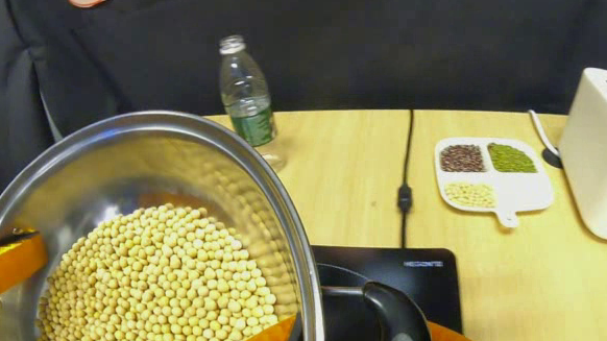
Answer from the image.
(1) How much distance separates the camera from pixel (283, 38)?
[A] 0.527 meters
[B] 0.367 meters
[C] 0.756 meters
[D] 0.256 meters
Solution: A
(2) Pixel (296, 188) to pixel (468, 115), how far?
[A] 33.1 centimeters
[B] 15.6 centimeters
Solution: A
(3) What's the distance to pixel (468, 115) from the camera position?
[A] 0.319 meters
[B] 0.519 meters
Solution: B
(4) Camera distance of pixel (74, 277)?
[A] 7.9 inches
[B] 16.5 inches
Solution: A
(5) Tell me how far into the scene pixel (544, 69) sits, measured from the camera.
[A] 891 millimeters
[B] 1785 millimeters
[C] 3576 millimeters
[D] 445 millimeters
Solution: D
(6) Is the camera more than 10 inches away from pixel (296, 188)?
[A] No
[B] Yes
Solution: B
